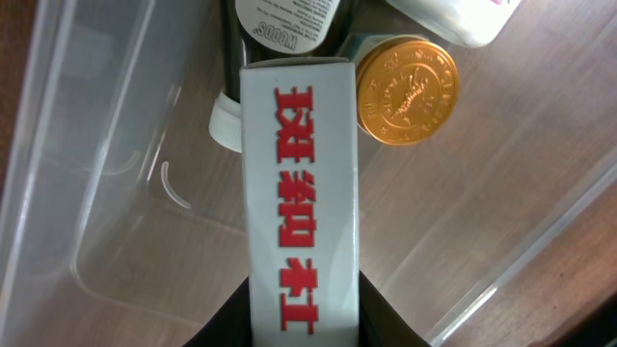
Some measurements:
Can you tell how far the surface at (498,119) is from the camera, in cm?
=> 18.5 cm
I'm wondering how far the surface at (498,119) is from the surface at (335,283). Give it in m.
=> 0.167 m
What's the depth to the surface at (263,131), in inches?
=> 2.7 in
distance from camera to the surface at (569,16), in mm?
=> 163 mm
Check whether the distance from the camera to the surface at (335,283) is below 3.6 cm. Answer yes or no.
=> no
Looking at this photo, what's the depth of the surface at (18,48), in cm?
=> 14.2 cm
